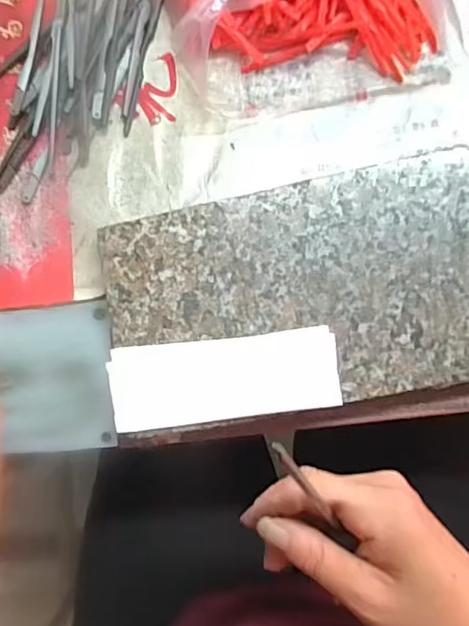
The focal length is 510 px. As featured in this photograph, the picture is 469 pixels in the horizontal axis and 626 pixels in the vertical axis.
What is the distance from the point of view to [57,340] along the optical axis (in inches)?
12.75

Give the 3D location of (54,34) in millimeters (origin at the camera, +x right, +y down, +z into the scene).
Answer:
(-128, -196, 341)

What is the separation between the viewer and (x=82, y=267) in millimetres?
335

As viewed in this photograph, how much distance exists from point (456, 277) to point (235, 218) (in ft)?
0.422

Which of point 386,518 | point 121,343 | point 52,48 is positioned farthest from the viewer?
point 52,48

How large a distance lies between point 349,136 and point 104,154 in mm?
163

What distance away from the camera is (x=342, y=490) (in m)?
0.257

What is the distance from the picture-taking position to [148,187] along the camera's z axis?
34.2 centimetres

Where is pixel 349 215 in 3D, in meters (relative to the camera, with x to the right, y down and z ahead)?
(0.064, -0.058, 0.313)

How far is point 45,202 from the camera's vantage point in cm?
34.2

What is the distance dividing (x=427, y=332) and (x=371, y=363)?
0.035 m

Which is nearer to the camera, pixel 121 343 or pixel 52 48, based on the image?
pixel 121 343

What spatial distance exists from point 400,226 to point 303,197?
0.057 metres

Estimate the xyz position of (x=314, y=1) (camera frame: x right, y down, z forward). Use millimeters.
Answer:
(47, -197, 330)

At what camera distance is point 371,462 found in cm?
74.9

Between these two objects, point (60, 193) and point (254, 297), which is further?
point (60, 193)

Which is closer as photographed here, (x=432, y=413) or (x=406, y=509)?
(x=406, y=509)

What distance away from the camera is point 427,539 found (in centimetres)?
25.2

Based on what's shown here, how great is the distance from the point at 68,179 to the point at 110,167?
0.102 feet

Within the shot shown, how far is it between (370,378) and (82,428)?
0.176 metres

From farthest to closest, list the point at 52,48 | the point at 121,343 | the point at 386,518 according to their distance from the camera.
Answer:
the point at 52,48
the point at 121,343
the point at 386,518

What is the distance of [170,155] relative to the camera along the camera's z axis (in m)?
0.345

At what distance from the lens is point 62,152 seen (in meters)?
0.343
